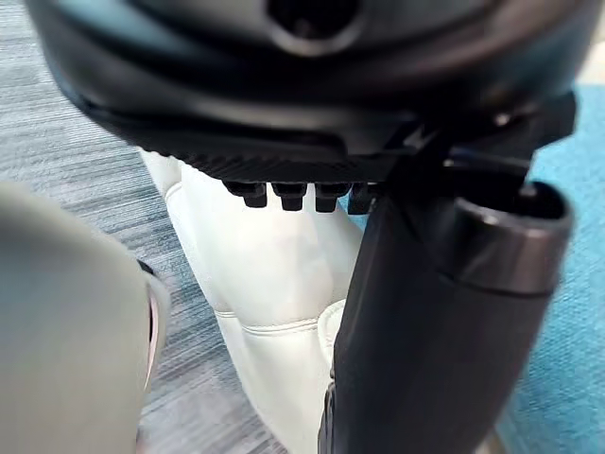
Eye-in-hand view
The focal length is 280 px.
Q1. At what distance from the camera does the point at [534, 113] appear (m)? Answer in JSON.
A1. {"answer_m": 0.048}

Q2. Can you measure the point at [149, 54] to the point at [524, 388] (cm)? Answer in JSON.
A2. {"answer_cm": 15.2}

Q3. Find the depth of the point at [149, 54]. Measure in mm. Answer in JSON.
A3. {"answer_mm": 39}

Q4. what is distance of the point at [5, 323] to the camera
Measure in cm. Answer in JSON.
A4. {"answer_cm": 12.3}

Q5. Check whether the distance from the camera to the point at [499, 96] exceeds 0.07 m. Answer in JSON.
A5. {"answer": false}

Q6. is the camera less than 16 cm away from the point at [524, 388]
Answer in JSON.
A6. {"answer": true}

